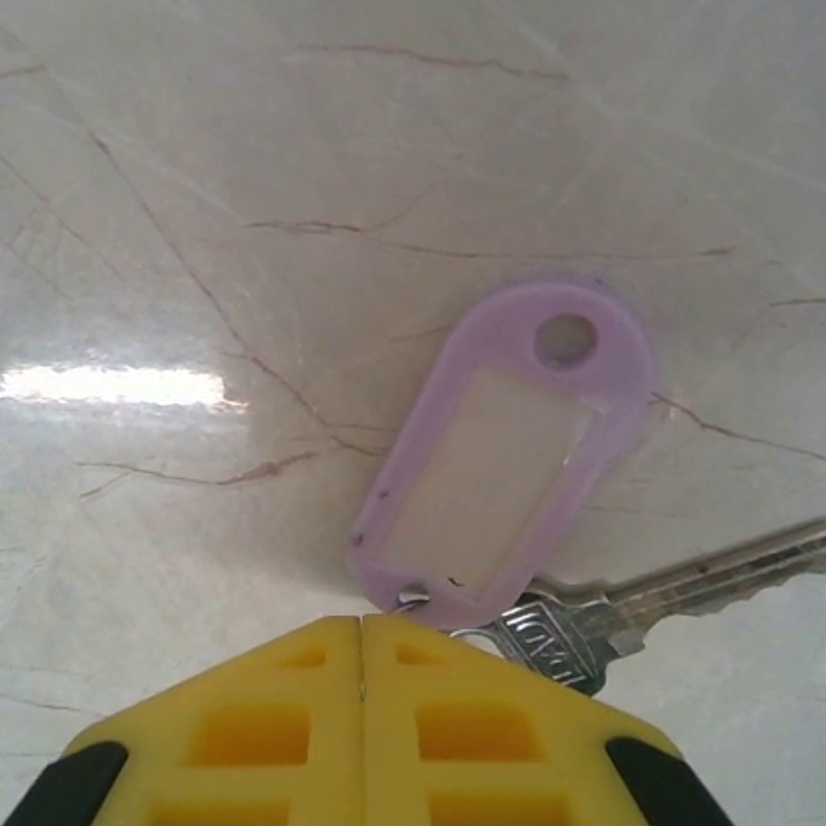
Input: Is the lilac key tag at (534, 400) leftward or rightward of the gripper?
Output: right
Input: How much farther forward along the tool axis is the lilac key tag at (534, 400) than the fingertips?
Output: about 0.6 cm
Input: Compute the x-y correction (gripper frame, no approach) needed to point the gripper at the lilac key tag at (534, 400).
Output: right 1.9 cm, then up 3.2 cm
